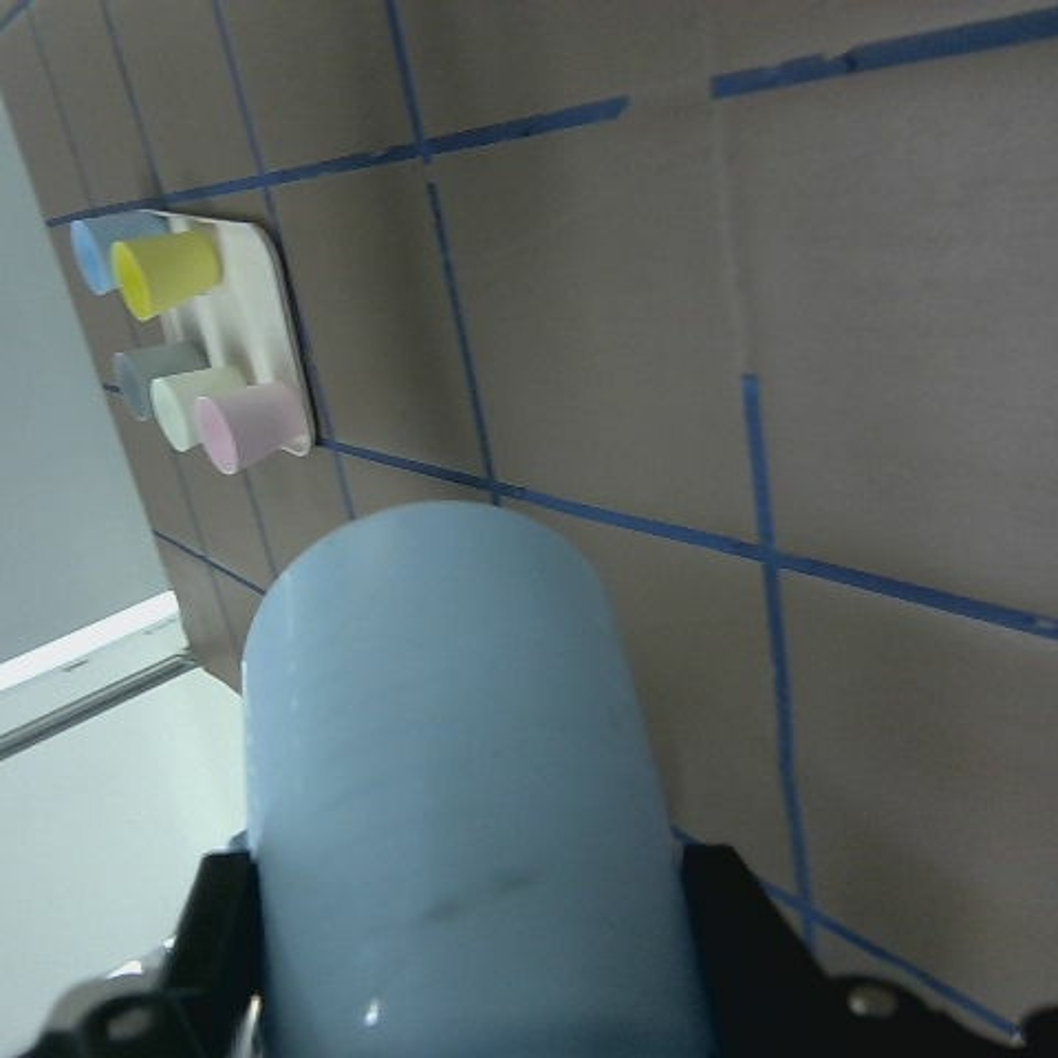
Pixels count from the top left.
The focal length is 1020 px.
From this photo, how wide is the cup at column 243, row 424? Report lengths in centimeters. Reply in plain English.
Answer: To grasp the cup at column 243, row 424, the gripper must open about 6 centimeters.
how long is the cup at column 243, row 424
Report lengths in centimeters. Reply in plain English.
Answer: Physically, the cup at column 243, row 424 is about 10 centimeters in length.
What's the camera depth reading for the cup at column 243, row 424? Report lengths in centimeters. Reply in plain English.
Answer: The distance between the lens and the cup at column 243, row 424 is 93 centimeters.
